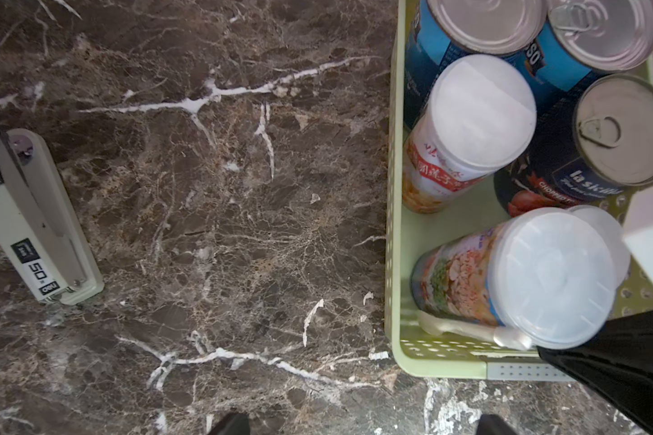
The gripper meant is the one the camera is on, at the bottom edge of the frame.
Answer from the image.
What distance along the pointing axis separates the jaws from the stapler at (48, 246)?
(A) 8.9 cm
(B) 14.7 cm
(B) 14.7 cm

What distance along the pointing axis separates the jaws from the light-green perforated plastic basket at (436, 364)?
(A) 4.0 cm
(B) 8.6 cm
(B) 8.6 cm

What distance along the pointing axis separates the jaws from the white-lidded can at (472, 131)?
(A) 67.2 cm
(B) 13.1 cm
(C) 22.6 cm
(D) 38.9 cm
(B) 13.1 cm

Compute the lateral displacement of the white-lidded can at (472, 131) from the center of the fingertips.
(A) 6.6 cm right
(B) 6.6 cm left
(A) 6.6 cm right

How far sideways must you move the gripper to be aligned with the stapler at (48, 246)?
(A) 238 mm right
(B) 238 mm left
(B) 238 mm left

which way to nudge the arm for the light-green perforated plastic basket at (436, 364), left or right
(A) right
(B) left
(A) right

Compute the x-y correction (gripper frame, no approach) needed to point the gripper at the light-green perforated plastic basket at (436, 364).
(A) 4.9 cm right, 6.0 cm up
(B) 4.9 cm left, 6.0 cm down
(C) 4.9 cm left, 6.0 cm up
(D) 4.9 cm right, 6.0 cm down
(D) 4.9 cm right, 6.0 cm down

